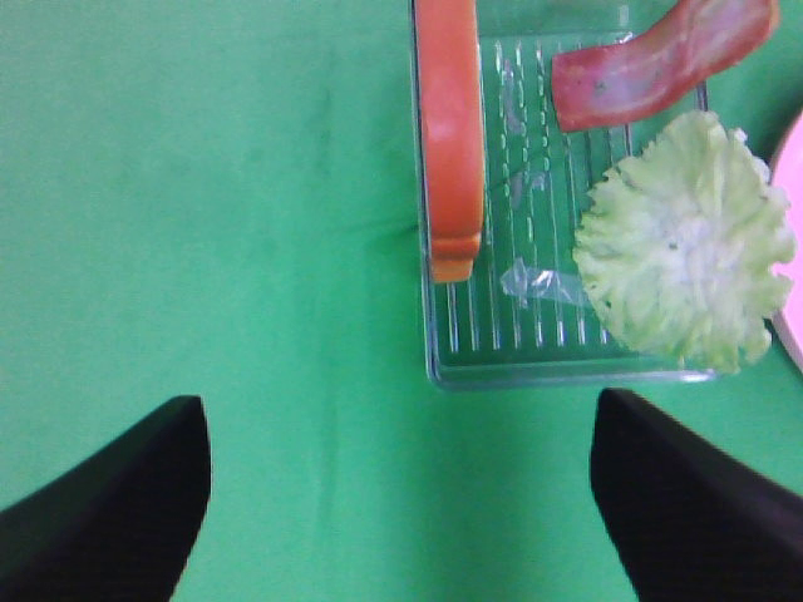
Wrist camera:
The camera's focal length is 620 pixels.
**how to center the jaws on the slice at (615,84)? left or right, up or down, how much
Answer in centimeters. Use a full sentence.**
Lining the jaws up with the slice at (615,84) requires a translation of 11.9 cm right and 4.9 cm up.

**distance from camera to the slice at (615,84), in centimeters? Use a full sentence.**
The depth of the slice at (615,84) is 33.1 cm.

